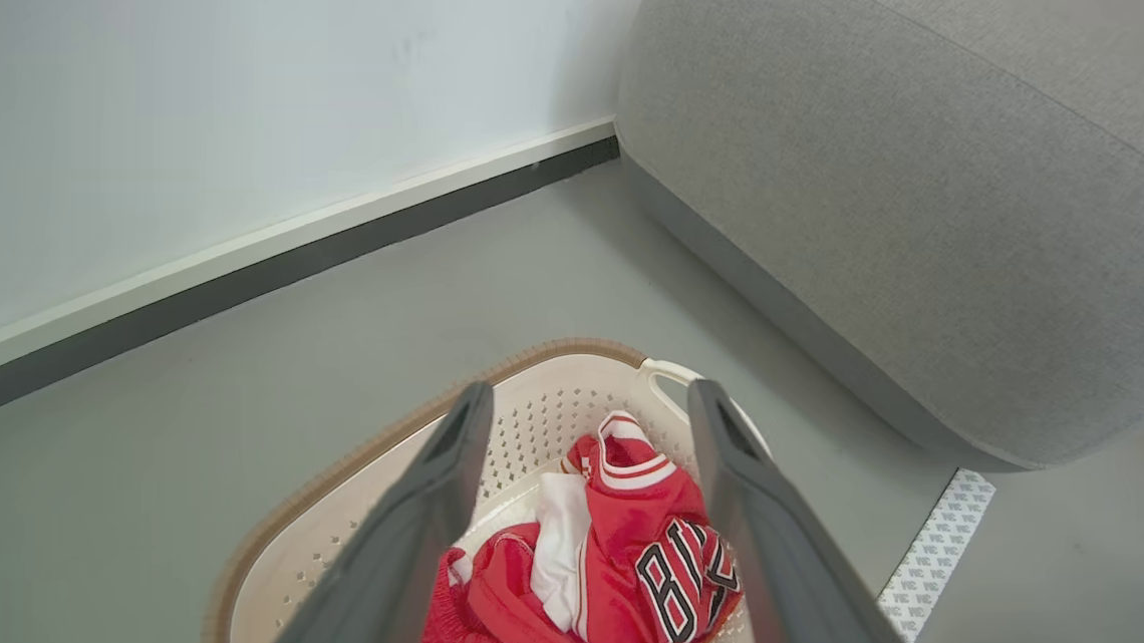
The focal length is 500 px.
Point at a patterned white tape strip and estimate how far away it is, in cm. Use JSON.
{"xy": [937, 553], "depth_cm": 43.5}
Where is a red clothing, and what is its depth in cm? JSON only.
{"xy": [644, 562], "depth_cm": 32.4}
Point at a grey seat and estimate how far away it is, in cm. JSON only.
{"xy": [946, 202], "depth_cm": 33.1}
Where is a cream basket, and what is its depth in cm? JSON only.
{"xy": [566, 387], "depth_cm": 36.8}
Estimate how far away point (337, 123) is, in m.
0.446
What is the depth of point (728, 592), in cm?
33.0
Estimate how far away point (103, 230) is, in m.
0.375
